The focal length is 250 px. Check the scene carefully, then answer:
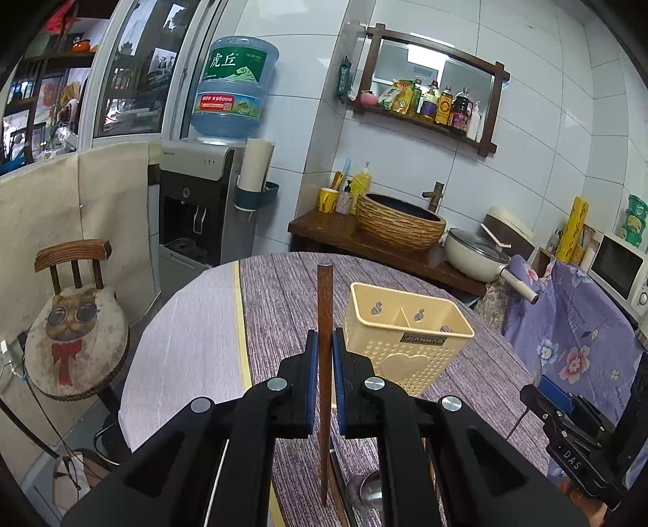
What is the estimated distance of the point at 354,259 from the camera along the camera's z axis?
714 millimetres

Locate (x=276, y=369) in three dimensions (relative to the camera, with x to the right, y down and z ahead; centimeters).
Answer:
(-6.8, 13.6, 32.4)

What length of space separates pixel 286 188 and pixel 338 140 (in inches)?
18.32

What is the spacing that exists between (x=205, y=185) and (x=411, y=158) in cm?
94.5

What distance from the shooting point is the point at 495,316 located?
793mm

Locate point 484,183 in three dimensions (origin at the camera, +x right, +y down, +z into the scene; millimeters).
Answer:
(815, -455, 1023)

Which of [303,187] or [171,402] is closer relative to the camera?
[171,402]

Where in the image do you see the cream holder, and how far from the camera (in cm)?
(409, 344), 23.2 cm

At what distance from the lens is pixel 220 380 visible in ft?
0.929

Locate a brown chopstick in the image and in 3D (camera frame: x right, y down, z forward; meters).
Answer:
(324, 308), at (0.000, 0.017, 0.113)

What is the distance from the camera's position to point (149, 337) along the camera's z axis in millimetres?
298

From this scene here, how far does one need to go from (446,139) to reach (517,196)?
0.496m

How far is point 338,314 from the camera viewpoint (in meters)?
0.474

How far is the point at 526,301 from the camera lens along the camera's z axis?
26.90 inches

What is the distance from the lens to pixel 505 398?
33.5 cm

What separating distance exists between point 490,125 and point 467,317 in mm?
991

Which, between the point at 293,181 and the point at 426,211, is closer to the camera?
the point at 293,181

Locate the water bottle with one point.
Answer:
[234,87]

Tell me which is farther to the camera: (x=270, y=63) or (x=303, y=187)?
(x=303, y=187)

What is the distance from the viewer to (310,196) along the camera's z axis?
1.046 metres

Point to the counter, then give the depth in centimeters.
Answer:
(283, 300), 46.9 centimeters
